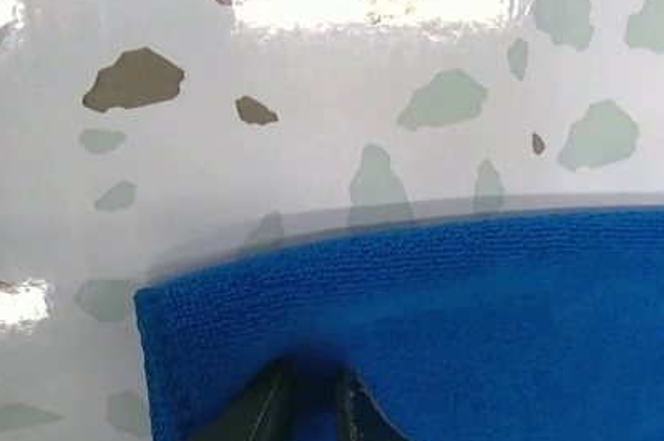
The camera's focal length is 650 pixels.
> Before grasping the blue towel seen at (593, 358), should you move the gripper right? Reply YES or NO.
YES
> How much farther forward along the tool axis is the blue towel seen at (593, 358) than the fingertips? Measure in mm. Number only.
15
